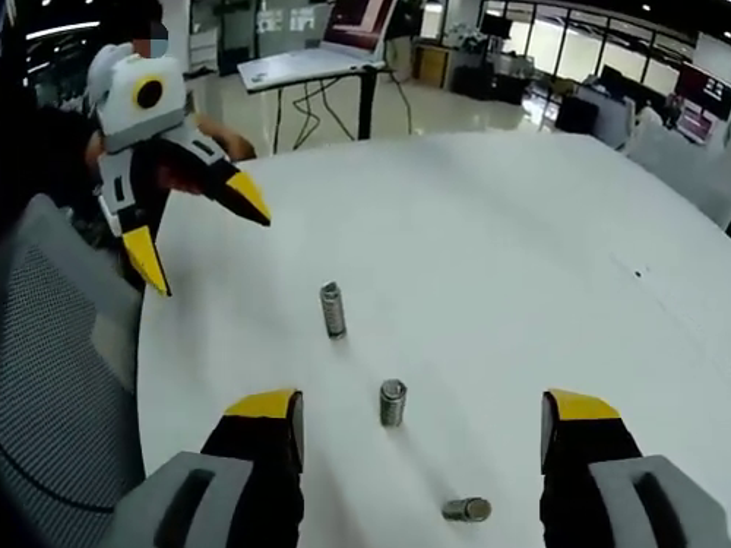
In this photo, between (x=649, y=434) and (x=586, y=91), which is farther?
(x=586, y=91)

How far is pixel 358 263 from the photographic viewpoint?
32.6 cm

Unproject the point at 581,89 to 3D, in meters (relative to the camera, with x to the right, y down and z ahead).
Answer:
(2.766, -2.474, 2.834)

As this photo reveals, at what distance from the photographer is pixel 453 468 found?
17.7 centimetres

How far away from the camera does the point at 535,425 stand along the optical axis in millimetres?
191

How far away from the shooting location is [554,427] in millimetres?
71

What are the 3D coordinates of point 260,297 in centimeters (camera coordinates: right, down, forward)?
(-10.3, 2.3, 29.3)

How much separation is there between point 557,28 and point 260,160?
18.748ft

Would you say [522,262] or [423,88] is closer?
[522,262]

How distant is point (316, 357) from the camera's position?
247mm

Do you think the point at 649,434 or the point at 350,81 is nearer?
the point at 649,434

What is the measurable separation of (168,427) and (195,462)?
0.192 m

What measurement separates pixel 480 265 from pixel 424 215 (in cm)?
10.7

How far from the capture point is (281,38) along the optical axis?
3883mm

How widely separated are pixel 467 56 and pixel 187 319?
15.819 feet

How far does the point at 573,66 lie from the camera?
3349 mm

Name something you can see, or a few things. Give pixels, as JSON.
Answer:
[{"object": "mesh chair", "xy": [48, 382]}]

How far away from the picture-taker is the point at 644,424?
0.168 m
